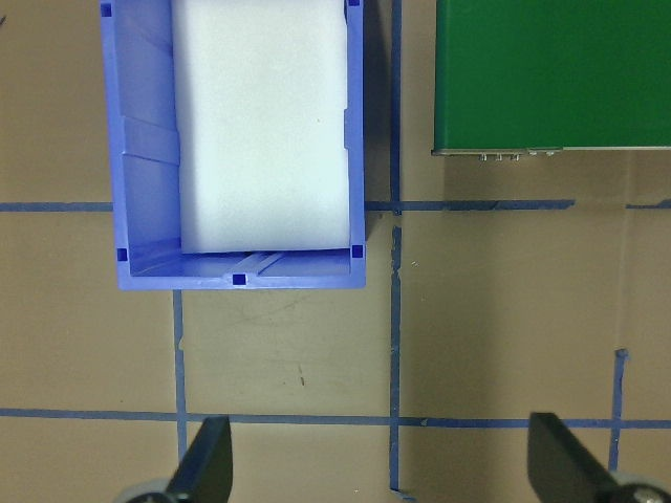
(1) Could you check which is nearer to the camera, the surface at (655, 40) or the surface at (460, 385)?
Solution: surface at (655, 40)
(2) Find the depth of the surface at (655, 192). (Unit: centimetres) Just the number.
Solution: 49.5
(3) Can you estimate how far the surface at (460, 385) is from the surface at (655, 192)? (Unit: centimetres) Just the number.
Solution: 28.4
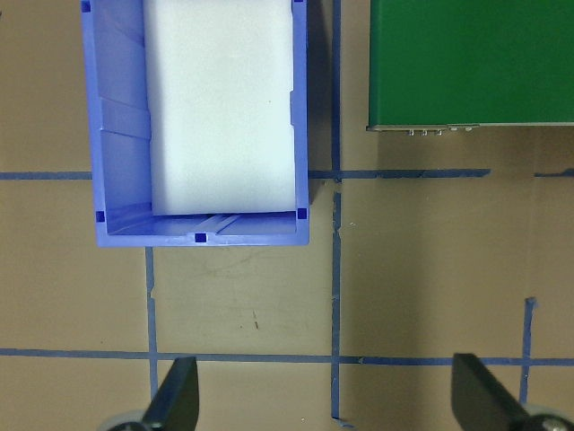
(4) Could you check which is nearer to the camera, the surface at (60, 323) or the surface at (250, 21)?
Solution: surface at (250, 21)
(5) Find the depth of the surface at (44, 69). (Unit: centimetres) Just the number.
Solution: 51.9
(6) Can you estimate how far the surface at (60, 323) is from the surface at (250, 21)? (Unit: centimetres) Just the number.
Solution: 46.0
